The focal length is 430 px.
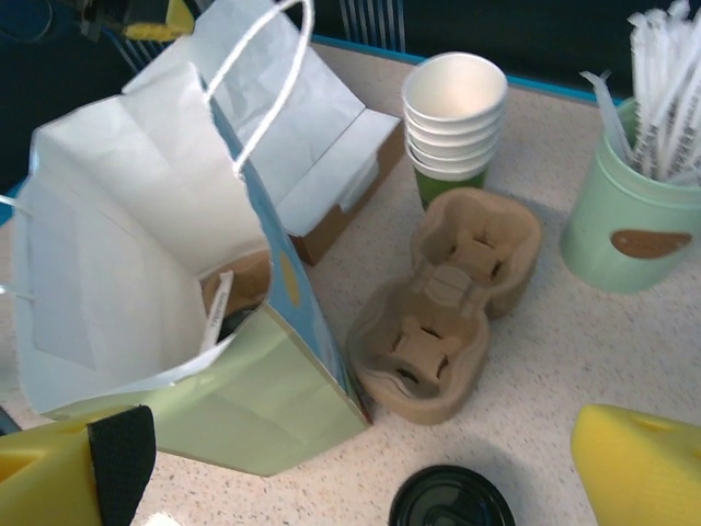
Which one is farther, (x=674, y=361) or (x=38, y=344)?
(x=674, y=361)

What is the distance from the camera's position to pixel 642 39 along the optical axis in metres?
0.32

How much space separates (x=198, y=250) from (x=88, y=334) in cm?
19.2

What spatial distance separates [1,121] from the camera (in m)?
0.66

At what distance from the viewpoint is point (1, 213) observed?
2.200ft

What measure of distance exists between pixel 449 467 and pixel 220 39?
469 millimetres

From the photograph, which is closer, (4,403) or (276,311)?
(276,311)

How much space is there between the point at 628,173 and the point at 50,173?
0.41 m

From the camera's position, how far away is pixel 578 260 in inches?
16.85

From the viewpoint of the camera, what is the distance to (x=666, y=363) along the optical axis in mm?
386

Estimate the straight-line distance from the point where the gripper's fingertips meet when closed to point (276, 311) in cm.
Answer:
10.2

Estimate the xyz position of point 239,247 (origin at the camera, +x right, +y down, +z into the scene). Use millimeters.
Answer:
(-119, -21, 454)

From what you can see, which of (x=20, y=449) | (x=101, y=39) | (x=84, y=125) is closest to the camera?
(x=20, y=449)

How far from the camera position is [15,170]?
2.315 ft

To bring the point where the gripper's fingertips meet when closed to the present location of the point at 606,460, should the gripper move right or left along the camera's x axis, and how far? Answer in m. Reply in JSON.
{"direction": "right", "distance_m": 0.047}

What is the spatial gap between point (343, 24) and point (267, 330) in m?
0.70

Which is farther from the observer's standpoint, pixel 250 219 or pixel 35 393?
pixel 250 219

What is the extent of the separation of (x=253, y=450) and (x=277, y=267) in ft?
0.57

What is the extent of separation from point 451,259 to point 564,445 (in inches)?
7.53

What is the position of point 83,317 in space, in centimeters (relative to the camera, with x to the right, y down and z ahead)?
(-16.0, 3.0, 25.3)

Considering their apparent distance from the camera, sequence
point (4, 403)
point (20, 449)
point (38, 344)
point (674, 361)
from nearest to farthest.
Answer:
point (20, 449) → point (38, 344) → point (674, 361) → point (4, 403)

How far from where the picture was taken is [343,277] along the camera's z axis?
494 mm

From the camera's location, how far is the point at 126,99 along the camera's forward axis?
11.36 inches

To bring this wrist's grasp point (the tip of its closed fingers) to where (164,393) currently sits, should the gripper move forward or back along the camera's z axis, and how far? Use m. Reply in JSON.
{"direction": "forward", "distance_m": 0.102}

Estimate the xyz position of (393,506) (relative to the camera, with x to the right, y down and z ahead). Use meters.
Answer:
(0.031, 0.180, 0.321)

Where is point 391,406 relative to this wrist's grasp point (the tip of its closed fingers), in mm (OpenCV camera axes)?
(30, 75, 246)

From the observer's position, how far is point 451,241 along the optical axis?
1.385 feet
